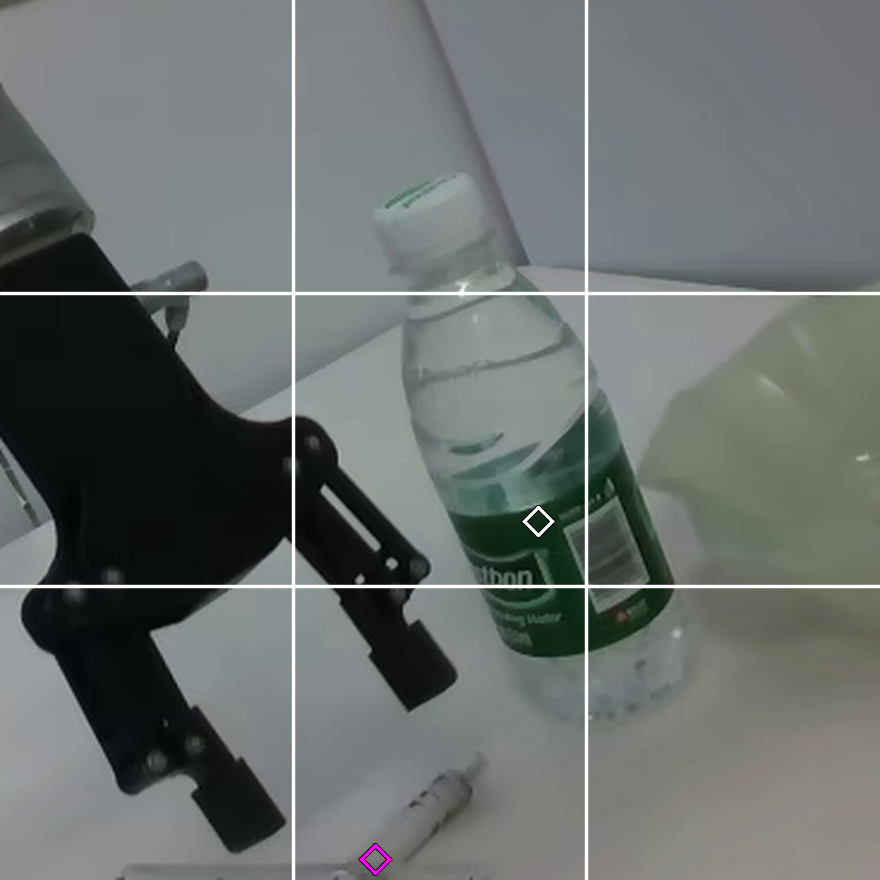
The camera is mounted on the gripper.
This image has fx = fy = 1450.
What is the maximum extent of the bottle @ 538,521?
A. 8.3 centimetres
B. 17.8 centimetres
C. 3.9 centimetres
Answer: B
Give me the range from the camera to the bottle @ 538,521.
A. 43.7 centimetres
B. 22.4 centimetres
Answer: A
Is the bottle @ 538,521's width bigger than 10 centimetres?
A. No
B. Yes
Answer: A
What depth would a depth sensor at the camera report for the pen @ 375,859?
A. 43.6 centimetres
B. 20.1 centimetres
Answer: A
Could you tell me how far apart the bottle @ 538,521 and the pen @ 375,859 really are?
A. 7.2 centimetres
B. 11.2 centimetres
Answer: B
